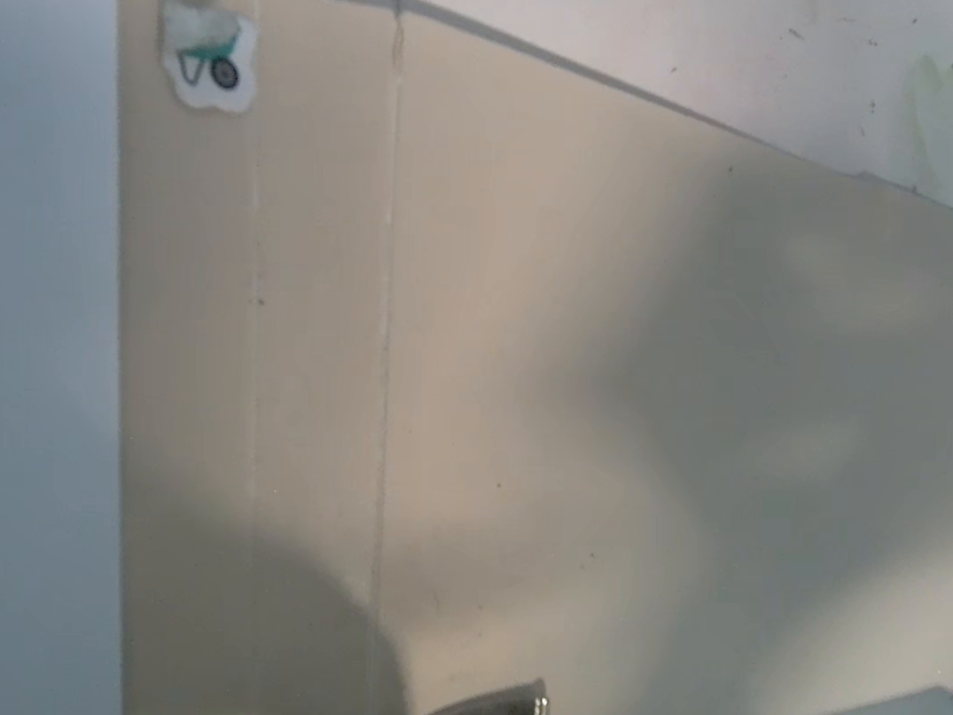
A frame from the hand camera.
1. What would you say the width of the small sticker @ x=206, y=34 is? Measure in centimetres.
1.1 centimetres
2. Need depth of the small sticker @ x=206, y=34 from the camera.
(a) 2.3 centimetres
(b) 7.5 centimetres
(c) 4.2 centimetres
(b)
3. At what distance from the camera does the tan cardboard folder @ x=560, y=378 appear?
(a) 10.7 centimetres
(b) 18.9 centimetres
(a)
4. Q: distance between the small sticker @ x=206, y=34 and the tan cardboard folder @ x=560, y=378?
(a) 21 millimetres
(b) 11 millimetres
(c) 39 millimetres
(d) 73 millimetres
(d)
